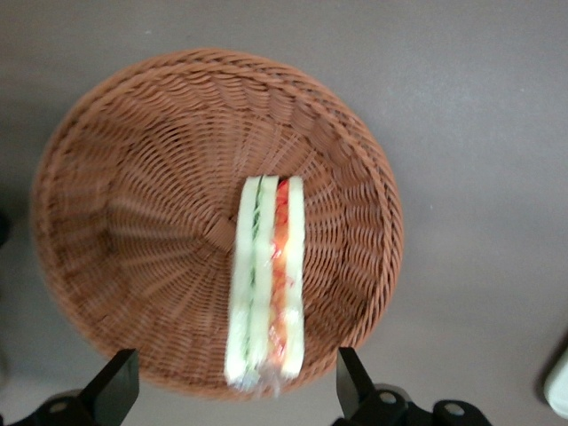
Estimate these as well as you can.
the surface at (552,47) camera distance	277 millimetres
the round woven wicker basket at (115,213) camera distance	304 millimetres
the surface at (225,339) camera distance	328 millimetres
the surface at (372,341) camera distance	355 millimetres
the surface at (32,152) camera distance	302 millimetres
